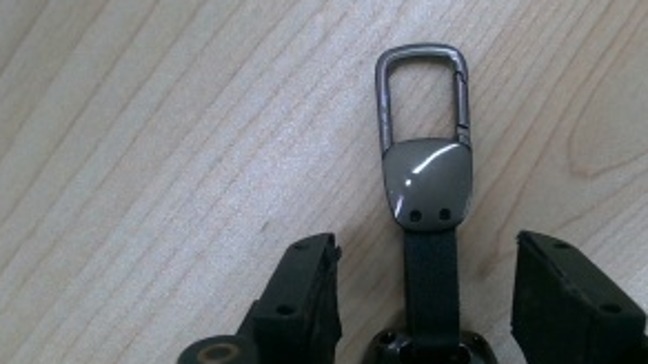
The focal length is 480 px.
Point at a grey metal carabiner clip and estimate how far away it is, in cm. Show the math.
Position in the image: (427, 163)
Edges: (419, 44), (429, 228)
Size in pixels = √((429 - 419)² + (228 - 44)²) = 184 px
Physical size ≈ 4.3 cm
Depth = focal length × physical size / size in pixels = 480 × 4.3 / 184 = 11.2 cm
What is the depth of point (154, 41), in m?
0.114
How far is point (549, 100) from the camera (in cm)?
11.6
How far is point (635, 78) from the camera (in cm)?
11.5
